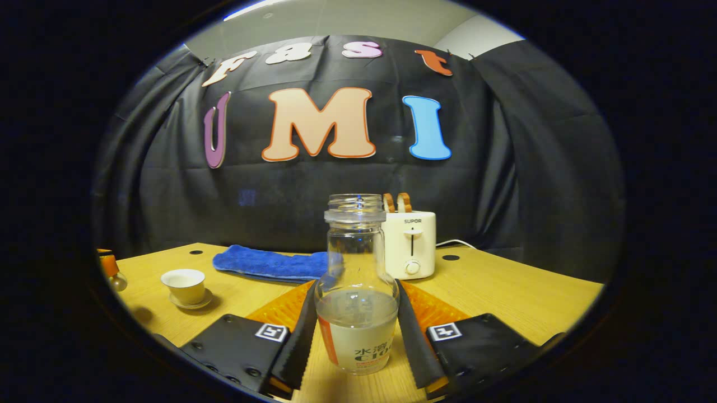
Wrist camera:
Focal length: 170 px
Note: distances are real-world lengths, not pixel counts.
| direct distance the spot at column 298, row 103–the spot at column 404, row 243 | 59.6 cm. |
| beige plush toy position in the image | No beige plush toy in this image. |
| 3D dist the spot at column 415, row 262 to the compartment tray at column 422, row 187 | Compartment tray not found. |
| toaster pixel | column 411, row 243 |
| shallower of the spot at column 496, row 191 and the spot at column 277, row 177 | The spot at column 277, row 177. |
